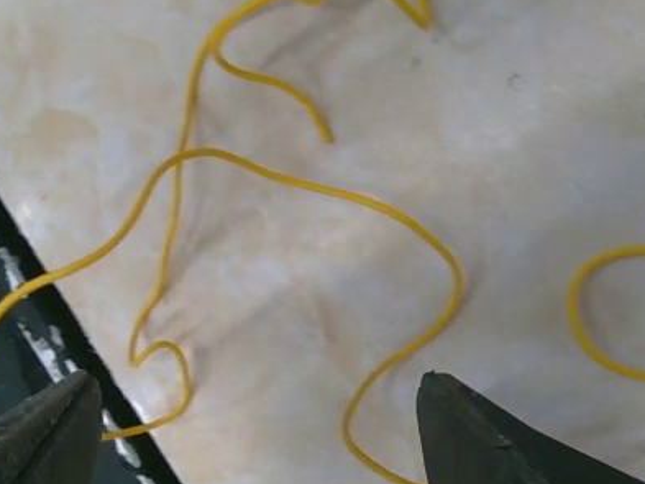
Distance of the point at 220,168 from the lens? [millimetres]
Roughly 183 millimetres
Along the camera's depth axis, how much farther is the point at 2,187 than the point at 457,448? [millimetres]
Roughly 86 millimetres
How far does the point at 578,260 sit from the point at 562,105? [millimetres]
Roughly 33 millimetres
